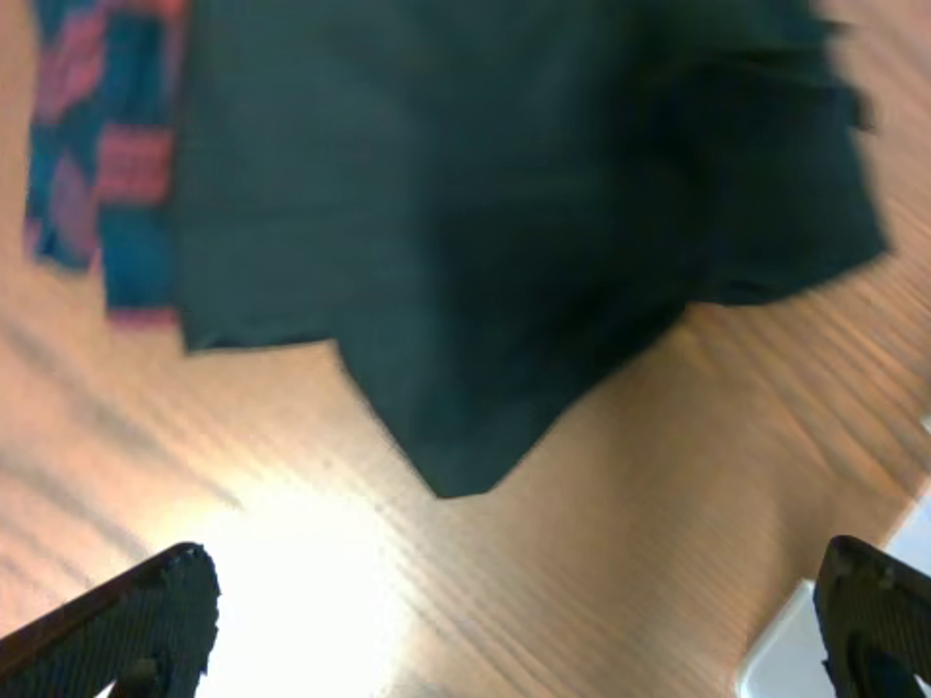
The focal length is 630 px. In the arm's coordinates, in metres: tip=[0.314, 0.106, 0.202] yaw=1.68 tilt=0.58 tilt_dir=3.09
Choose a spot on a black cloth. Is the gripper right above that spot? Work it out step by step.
Black cloth: at (487, 175)
Spot straight below the gripper: (457, 478)
Error right in the picture ≈ 0.009 m
Error up in the picture ≈ 0.119 m
Picture right, in the arm's axes = (cos(yaw), sin(yaw)) = (cos(1.68), sin(1.68)) = (-0.109, 0.994)
Picture up, in the arm's axes = (-sin(yaw), cos(yaw)) = (-0.994, -0.109)
Move = error right × picture right + error up × picture up = 0.009 × (-0.109, 0.994) + 0.119 × (-0.994, -0.109) = (-0.119, -0.004) m
New position = tip + move = (0.314, 0.106) + (-0.119, -0.004) = (0.195, 0.102) m
Distance to move = √((-0.119)² + (-0.004)²) = 0.119 m
Lined up (within 0.02 m)? 0.119 ≥ 0.02, so no
